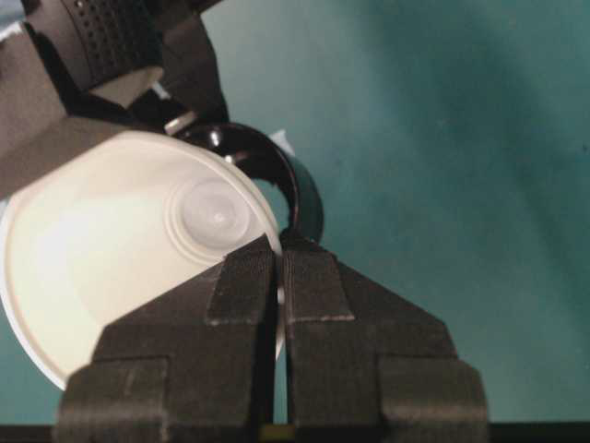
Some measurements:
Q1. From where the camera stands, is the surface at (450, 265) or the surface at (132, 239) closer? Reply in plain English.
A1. Of the surface at (450, 265) and the surface at (132, 239), the shallower in depth is the surface at (132, 239).

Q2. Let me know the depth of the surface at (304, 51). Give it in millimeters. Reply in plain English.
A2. In camera coordinates, the surface at (304, 51) has a depth of 367mm.

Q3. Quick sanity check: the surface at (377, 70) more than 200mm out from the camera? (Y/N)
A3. Y

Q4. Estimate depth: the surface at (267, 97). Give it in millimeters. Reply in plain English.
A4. The depth at the surface at (267, 97) is 371mm.

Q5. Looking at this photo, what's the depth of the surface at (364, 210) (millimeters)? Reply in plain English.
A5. The photo places the surface at (364, 210) at a depth of 358mm.

